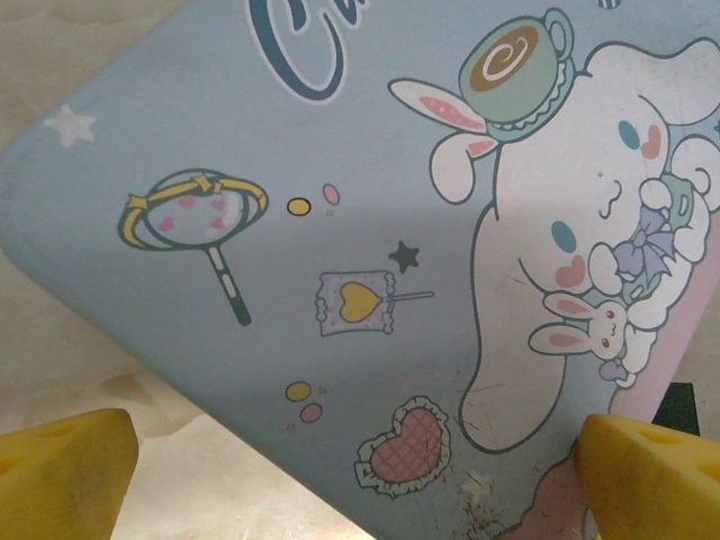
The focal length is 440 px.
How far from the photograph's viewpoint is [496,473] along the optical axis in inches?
3.36

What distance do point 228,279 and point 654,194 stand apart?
0.10 metres

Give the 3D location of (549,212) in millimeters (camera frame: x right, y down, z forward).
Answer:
(42, -13, 93)

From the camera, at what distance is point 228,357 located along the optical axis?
70 millimetres

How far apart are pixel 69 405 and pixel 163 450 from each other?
0.096 feet

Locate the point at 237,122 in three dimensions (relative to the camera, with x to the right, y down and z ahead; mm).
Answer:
(-19, -25, 72)

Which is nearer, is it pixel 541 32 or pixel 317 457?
pixel 317 457

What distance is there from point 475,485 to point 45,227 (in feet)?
0.28

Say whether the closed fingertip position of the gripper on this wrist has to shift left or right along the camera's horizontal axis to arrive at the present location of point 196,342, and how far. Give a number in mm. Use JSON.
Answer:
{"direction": "left", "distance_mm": 25}

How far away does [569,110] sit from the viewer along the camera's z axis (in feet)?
0.32

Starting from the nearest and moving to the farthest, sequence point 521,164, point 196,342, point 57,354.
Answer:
1. point 196,342
2. point 521,164
3. point 57,354

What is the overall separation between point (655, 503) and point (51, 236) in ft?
0.34

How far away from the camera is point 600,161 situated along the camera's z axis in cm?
9.9

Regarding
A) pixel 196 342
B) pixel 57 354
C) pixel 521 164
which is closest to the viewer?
pixel 196 342

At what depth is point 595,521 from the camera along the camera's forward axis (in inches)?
3.60

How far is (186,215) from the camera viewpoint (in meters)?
0.07

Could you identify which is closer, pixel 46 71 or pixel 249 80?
pixel 249 80

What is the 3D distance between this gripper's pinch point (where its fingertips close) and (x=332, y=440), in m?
0.02

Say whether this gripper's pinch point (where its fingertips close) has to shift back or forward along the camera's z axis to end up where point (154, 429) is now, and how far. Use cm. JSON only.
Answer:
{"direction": "forward", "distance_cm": 3.7}

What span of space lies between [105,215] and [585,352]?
0.310 ft

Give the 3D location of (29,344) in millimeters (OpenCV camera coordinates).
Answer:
(-89, 20, 121)

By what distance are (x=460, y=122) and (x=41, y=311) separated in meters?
0.12

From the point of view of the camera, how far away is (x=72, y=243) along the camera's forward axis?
0.205 feet

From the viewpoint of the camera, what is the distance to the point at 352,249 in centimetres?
7.7

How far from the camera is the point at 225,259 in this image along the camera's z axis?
0.230 ft

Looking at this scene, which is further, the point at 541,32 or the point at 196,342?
the point at 541,32

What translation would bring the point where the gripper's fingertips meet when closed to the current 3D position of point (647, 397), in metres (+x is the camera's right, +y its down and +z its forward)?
(0.067, -0.006, 0.007)
